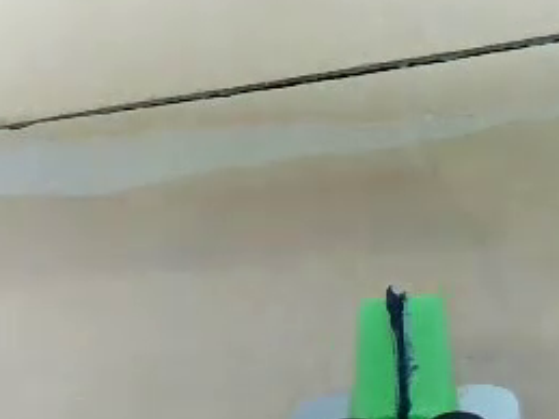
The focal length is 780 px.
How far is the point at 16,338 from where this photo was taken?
0.590ft

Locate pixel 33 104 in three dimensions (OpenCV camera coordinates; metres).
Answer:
(-0.072, -0.029, 0.220)

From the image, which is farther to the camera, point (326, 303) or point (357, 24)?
point (357, 24)

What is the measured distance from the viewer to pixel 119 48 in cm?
22.6

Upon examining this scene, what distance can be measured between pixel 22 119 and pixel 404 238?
0.11 m

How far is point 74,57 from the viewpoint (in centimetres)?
22.8

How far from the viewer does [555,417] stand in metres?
0.15

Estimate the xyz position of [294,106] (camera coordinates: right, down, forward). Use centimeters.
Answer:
(0.4, -2.7, 20.6)

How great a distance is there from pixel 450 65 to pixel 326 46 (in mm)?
35

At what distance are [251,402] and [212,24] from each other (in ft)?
0.38

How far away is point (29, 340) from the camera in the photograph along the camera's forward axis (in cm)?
17.9

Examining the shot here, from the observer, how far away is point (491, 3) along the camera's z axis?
21.6 centimetres

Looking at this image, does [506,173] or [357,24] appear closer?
[506,173]

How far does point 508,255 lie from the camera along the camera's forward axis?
174mm

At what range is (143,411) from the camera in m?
0.17

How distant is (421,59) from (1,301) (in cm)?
12.8

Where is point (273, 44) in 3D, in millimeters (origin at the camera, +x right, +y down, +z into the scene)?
(-2, -47, 219)

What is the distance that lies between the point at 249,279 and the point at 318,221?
2.2cm

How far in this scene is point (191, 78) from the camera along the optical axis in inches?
8.52

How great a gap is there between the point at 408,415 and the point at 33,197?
0.418ft
